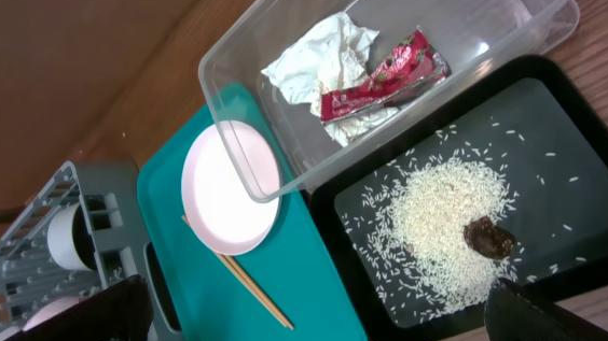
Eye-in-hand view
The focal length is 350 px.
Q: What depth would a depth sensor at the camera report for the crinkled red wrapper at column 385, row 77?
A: 35.7 cm.
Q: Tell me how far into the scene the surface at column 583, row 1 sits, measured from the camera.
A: 28.7 cm.
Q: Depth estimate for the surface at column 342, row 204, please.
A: 41.3 cm.
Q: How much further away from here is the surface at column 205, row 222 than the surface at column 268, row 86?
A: 7.0 cm.
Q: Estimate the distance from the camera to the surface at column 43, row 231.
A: 74.4 cm.
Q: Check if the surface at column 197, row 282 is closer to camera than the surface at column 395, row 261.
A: No.
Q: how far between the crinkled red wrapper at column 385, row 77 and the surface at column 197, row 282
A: 41.7 cm.
